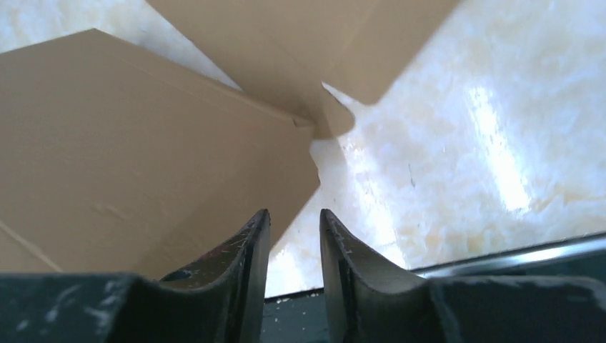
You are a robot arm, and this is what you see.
Operator: Need the closer of pixel (201, 233) and pixel (234, 112) to the camera.
Robot: pixel (201, 233)
Operator: Which is farther from the spot the photo was taken from, pixel (460, 23) or pixel (160, 38)?
Robot: pixel (160, 38)
Operator: What distance separates pixel (76, 151) from the camera? [millimetres] A rough figure will do. Leave out the unit.
Robot: 205
Operator: Could you estimate how far pixel (67, 149) is from the camera? [millimetres] A rough figure will do. Leave out the unit.
Robot: 205
Operator: How far is pixel (249, 158) to pixel (160, 38)? [millimetres] A rough figure will do. Leave out the unit.
Robot: 244
